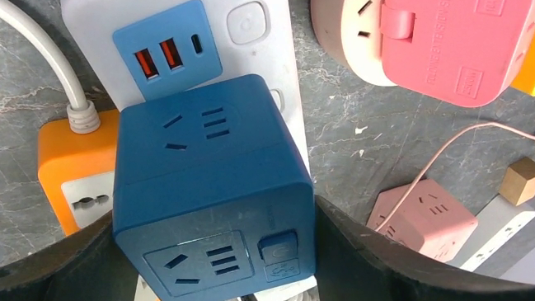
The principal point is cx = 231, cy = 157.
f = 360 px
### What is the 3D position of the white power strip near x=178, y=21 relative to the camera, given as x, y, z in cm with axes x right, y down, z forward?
(-1.8, -4.7, 12.3)

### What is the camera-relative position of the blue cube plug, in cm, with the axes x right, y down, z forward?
(-0.5, 1.6, 10.2)

